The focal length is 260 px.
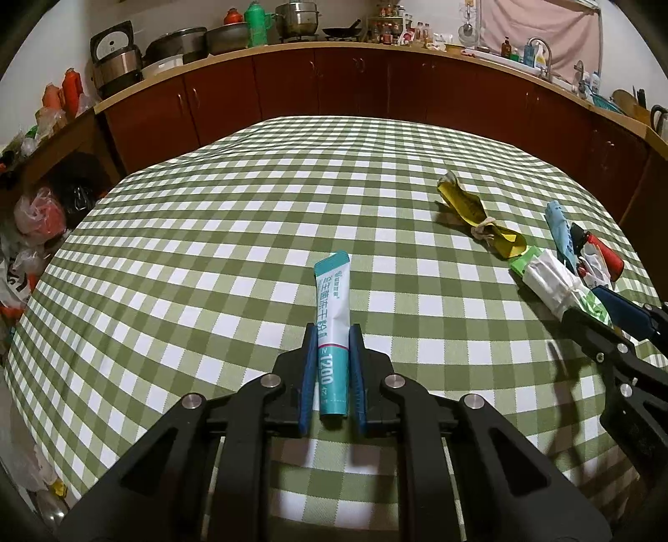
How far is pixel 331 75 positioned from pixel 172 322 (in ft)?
5.134

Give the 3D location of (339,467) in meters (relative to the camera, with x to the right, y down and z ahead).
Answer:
(0.002, 0.087, 0.088)

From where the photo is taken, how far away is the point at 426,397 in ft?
0.229

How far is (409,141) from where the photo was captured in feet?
1.131

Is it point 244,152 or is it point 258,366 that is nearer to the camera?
point 258,366

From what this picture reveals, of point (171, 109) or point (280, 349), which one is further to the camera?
point (171, 109)

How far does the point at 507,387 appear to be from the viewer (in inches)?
4.05

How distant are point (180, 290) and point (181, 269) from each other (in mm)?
21

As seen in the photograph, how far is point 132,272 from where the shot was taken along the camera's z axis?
17.1 cm

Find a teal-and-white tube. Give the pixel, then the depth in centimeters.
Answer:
[332,317], 12.0 centimeters

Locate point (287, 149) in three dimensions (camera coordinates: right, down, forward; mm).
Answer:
(-61, -153, 299)

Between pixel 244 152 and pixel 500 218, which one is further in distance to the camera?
pixel 244 152

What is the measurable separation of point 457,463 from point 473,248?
152 mm

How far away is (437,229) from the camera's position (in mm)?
184

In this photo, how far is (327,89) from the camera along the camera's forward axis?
122.3cm

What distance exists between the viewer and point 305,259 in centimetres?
17.0

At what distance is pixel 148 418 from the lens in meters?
0.097

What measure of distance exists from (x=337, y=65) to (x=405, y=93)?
1.993 feet
